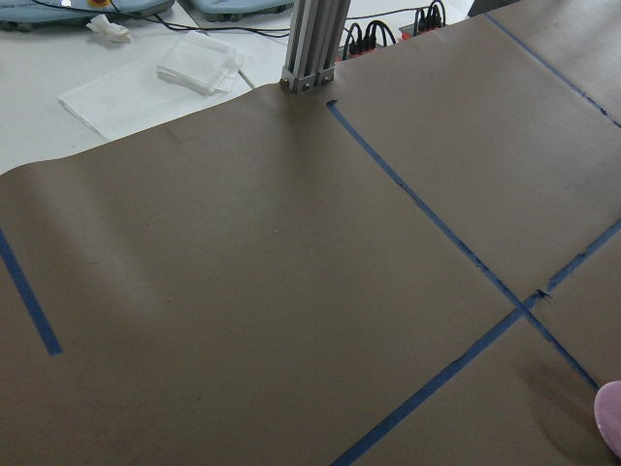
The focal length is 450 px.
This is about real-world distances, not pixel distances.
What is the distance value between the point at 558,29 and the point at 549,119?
0.869 ft

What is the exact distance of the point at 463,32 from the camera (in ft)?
2.435

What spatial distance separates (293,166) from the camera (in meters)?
0.527

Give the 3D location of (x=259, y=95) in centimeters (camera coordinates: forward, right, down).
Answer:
(57.5, -6.5, -17.8)

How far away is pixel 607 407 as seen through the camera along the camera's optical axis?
0.427 meters

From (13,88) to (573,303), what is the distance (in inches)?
30.83

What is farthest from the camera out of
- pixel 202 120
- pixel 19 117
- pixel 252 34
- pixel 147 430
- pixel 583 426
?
pixel 252 34

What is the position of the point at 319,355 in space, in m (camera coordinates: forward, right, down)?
(0.416, 0.008, 0.111)

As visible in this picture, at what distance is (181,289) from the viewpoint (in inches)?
16.72

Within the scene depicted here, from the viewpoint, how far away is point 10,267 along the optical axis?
0.406 metres

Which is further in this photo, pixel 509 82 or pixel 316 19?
pixel 509 82

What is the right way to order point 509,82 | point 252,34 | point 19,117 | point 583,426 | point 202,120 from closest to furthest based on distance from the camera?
point 583,426 → point 202,120 → point 19,117 → point 509,82 → point 252,34

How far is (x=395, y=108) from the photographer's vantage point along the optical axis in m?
0.613

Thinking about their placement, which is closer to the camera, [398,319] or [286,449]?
[286,449]

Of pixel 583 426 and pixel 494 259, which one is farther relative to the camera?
pixel 494 259

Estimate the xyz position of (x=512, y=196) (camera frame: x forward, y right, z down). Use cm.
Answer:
(56.7, 25.3, -4.9)

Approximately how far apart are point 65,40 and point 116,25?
0.272ft

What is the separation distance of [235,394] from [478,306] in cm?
26.4

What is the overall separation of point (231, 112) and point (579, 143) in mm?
493

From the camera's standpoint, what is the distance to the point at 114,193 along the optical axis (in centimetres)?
46.4

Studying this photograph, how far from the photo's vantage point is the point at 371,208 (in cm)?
51.6

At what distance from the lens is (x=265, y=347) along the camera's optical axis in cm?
41.0

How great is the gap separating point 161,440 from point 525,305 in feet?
1.251
